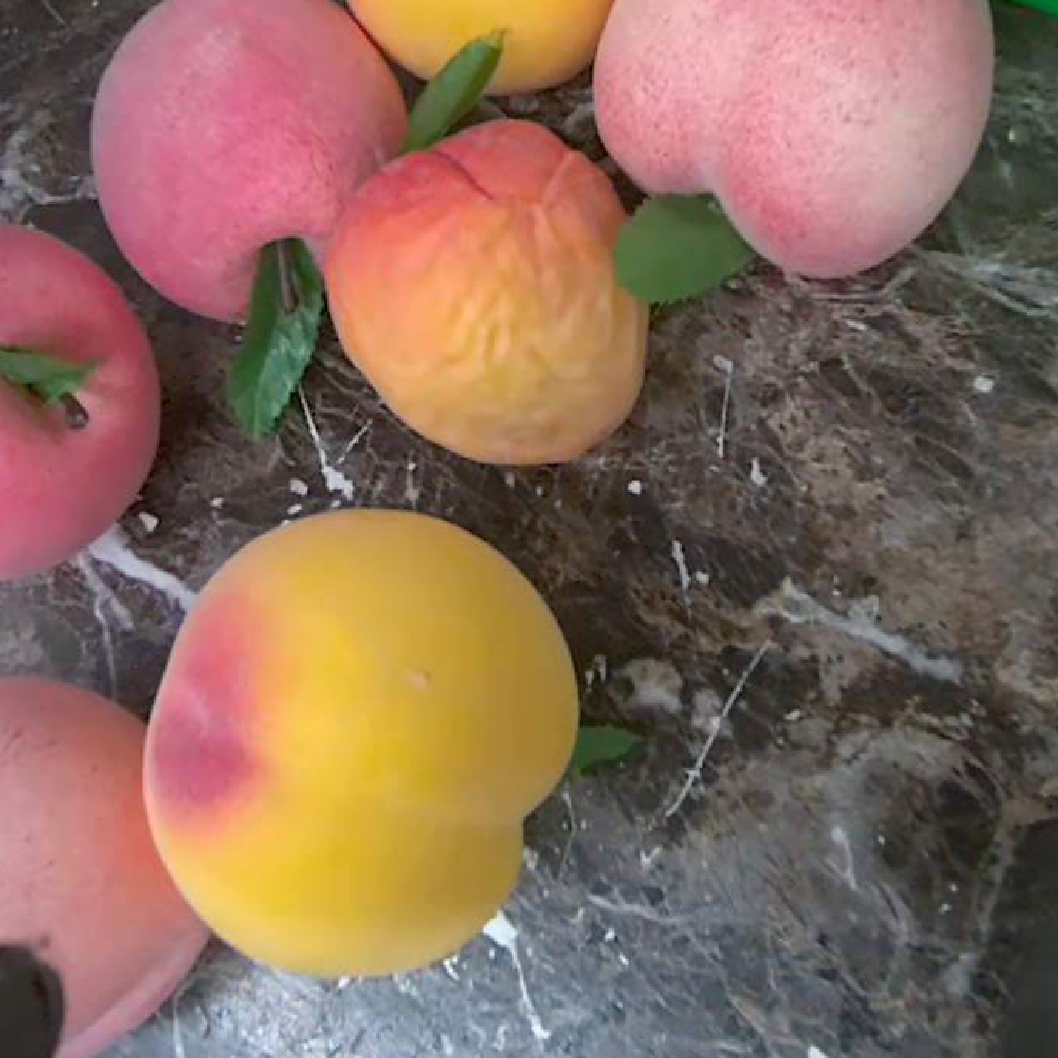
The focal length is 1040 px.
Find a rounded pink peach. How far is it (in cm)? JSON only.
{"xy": [242, 97], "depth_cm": 22.2}
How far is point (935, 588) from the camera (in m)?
0.236
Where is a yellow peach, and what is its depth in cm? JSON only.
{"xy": [366, 708], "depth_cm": 17.4}
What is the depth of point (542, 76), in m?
0.251
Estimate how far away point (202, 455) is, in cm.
27.8
